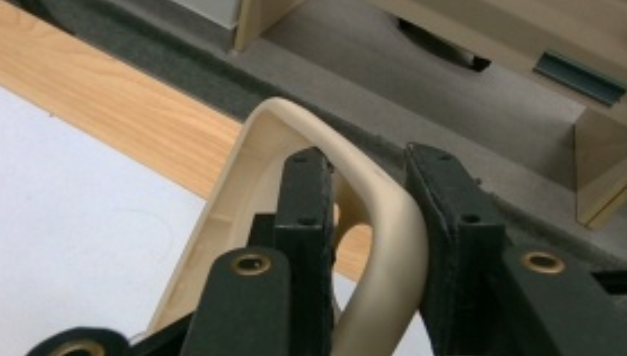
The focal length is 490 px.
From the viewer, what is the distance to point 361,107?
152.9 centimetres

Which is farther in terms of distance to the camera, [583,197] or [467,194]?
[583,197]

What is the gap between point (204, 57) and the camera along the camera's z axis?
1.492 meters

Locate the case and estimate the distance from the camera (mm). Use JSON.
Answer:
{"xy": [391, 260], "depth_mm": 83}

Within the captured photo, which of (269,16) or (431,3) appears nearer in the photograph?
(431,3)

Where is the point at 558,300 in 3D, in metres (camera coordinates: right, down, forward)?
(0.031, 0.015, 0.062)

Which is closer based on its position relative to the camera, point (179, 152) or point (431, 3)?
point (179, 152)

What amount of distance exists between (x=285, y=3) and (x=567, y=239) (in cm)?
117.9

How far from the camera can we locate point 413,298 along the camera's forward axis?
8.2cm

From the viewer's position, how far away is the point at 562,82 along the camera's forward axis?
118.7 cm

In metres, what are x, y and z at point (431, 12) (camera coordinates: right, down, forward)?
(0.300, -0.420, 1.215)

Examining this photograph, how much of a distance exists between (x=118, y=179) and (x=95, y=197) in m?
0.018

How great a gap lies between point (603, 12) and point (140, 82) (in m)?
1.063

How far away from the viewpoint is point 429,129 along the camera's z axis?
60.46 inches

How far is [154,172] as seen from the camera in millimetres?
306

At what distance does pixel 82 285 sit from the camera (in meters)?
0.246

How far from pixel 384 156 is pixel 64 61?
108.8 centimetres

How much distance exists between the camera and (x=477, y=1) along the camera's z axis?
3.779 ft
